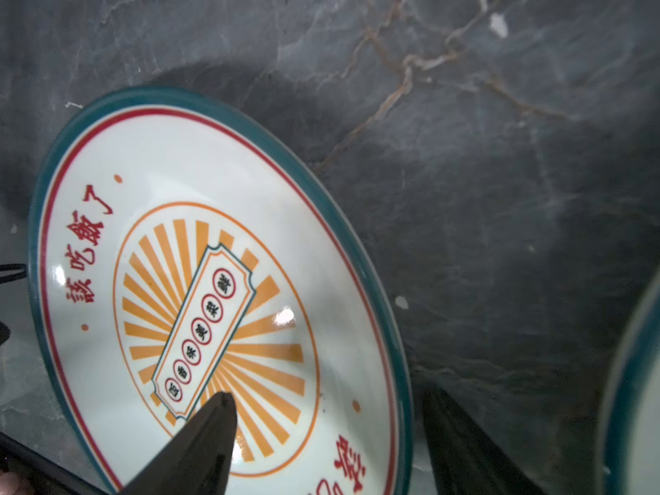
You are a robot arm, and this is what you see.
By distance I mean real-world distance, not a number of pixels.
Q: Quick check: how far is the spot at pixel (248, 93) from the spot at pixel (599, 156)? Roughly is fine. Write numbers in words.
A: one hundred eight millimetres
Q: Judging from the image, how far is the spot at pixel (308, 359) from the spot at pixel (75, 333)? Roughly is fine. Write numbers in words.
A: one hundred forty millimetres
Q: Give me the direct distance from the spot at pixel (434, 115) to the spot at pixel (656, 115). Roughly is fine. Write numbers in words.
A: forty-eight millimetres
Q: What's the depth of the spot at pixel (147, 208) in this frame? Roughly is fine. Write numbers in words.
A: one hundred twenty-three millimetres
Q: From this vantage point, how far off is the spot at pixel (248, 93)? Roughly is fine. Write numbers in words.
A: one hundred three millimetres
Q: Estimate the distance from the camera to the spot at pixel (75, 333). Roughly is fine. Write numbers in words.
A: one hundred fifty-one millimetres
